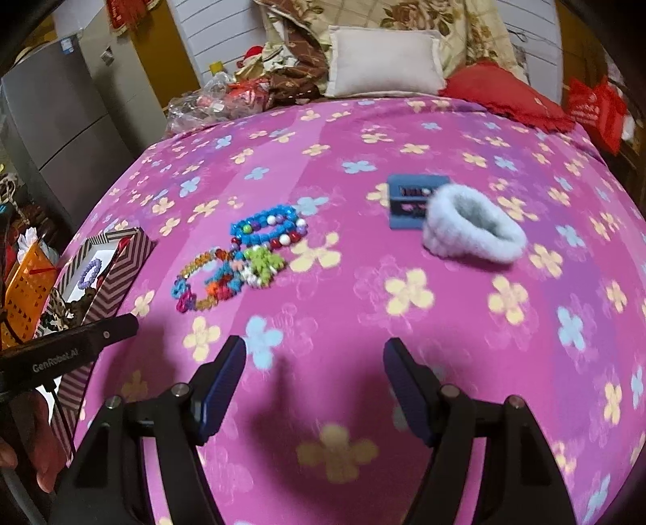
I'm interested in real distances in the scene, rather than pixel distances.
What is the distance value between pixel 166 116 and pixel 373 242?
1.574m

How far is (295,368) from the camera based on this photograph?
154mm

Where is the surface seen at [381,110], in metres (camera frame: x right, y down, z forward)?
(0.125, -0.297, 0.358)

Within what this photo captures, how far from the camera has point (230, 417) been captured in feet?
0.460

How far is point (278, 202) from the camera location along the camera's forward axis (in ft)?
0.889

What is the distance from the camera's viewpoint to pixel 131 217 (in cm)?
36.1

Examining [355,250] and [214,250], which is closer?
[355,250]

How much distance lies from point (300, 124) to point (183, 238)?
0.334 meters

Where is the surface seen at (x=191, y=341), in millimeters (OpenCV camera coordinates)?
(-100, 54, 184)

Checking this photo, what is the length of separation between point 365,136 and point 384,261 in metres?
0.260

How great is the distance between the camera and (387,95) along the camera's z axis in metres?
0.601

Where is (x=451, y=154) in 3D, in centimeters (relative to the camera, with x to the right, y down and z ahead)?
(19.2, -16.7, 27.0)

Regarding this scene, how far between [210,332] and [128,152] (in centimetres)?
155.9

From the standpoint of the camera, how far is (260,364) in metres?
0.161

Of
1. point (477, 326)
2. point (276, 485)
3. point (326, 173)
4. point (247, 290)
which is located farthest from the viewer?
point (326, 173)

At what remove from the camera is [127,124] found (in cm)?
109.8

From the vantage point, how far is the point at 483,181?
0.225m

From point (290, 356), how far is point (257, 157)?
1.066 ft

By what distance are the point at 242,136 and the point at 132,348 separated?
48.3 cm

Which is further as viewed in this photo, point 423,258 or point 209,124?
point 209,124

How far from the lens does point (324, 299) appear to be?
0.595 ft

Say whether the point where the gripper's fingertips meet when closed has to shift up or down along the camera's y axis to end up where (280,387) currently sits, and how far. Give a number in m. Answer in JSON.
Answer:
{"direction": "down", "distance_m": 0.036}

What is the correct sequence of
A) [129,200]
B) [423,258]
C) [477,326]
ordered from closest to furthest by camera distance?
[477,326] → [423,258] → [129,200]

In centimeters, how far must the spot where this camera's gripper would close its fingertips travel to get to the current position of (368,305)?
5.8

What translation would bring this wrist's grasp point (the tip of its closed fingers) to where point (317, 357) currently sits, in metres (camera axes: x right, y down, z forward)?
(0.003, 0.016, 0.026)

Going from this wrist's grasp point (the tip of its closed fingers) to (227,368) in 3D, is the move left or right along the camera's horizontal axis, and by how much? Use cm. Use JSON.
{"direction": "left", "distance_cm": 3.5}

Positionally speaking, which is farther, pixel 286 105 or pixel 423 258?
pixel 286 105
